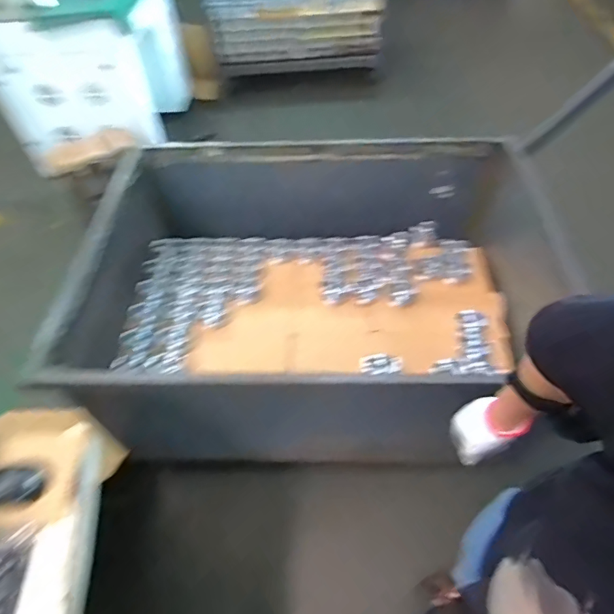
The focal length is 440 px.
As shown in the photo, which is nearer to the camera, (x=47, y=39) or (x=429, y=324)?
(x=429, y=324)

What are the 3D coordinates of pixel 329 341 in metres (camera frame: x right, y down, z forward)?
(0.061, 0.092, 1.192)

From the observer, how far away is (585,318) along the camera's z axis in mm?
241

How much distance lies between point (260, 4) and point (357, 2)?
541 millimetres

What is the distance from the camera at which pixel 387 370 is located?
42.60 inches

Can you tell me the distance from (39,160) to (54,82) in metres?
0.373

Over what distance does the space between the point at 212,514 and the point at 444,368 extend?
77.1cm

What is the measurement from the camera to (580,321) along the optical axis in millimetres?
242

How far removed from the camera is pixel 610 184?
51.15 inches

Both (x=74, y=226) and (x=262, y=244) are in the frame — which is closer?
(x=262, y=244)

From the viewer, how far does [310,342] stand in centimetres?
117.0

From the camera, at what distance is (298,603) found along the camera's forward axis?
122.1 centimetres

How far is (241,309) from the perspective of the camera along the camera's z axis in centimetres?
122.5

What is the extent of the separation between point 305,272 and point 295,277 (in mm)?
42

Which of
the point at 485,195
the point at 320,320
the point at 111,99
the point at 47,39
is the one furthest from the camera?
the point at 111,99

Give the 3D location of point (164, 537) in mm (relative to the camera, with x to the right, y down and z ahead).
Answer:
(-439, 708, 1370)

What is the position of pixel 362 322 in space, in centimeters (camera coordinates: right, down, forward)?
(15.5, 4.4, 123.7)

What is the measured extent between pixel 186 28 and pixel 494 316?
230.4cm

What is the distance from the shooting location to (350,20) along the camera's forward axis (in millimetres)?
2485

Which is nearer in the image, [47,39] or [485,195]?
[485,195]

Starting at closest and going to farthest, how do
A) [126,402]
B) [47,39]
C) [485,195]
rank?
[126,402], [485,195], [47,39]

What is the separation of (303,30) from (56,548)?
270.6 cm

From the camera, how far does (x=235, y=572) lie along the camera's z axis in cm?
122.6
